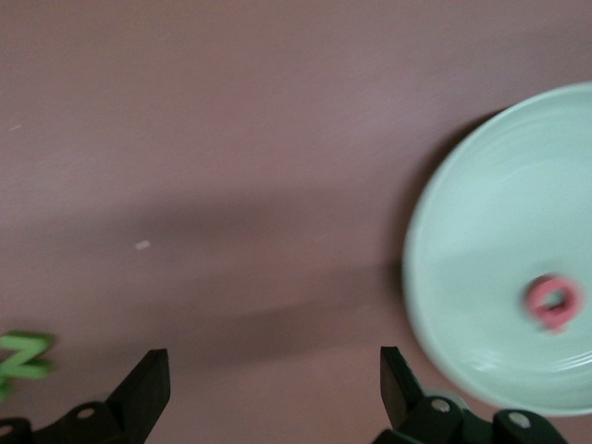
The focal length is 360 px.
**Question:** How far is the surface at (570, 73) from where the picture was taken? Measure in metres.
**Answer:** about 0.215 metres

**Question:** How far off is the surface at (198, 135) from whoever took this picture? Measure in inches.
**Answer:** about 8.9 inches

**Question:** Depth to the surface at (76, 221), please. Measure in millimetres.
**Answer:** about 236 millimetres

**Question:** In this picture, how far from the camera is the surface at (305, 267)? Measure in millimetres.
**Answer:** about 237 millimetres

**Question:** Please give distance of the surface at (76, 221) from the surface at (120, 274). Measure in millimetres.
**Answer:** about 45 millimetres

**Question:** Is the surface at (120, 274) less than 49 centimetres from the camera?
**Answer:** yes

